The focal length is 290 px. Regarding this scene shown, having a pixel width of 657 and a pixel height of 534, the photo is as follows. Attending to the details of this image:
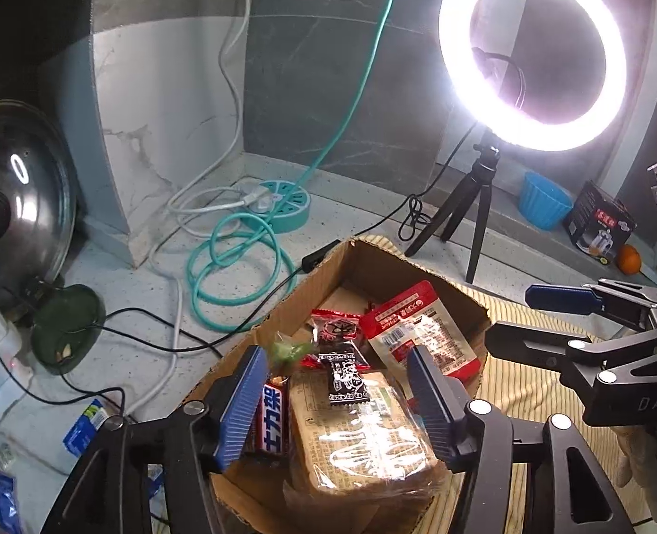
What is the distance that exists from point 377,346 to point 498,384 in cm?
15.6

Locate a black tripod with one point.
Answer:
[479, 205]

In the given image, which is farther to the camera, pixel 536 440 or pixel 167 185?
pixel 167 185

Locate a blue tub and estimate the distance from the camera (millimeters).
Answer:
(543,199), 386 millimeters

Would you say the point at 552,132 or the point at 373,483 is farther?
the point at 552,132

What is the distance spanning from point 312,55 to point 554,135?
0.371 metres

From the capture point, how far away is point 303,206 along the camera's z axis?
17.84 inches

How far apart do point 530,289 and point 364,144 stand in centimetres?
36.6

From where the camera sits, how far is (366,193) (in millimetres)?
500

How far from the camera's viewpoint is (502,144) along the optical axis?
11.58 inches

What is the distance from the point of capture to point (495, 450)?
52mm

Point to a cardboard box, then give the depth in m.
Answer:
(380, 262), 0.300 m

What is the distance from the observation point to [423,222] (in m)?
0.484

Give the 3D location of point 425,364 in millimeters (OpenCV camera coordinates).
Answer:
(35, 35, 97)

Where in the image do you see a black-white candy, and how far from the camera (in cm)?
(347, 376), 19.7 cm

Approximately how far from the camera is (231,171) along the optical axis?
51.3 centimetres

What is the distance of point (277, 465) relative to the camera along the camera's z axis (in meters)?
0.190

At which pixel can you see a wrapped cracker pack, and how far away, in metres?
[366,438], 0.157 metres

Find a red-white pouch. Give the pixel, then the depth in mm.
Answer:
(417, 329), 246 mm

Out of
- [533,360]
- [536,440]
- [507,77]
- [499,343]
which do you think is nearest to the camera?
[536,440]

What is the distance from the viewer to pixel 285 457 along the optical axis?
0.187 metres

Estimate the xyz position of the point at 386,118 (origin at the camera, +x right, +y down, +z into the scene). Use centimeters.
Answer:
(8.9, -23.5, 41.2)

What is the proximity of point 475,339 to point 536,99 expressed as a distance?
293mm
